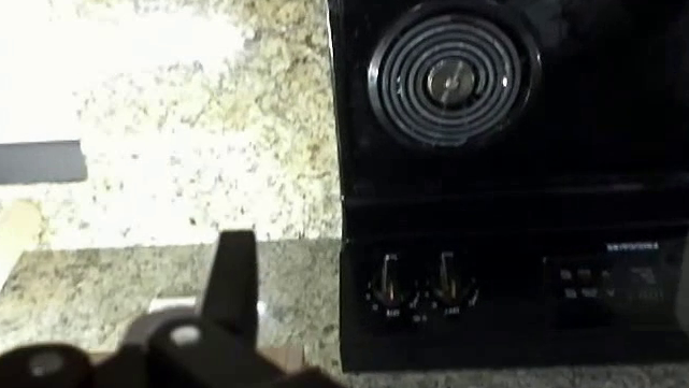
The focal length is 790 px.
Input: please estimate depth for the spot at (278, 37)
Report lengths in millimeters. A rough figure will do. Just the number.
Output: 1093
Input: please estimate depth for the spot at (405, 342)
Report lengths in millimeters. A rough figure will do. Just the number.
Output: 973
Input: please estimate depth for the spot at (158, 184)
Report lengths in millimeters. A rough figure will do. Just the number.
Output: 1224
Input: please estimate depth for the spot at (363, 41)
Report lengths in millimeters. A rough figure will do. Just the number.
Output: 1045
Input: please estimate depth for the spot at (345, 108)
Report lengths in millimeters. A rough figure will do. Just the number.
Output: 1099
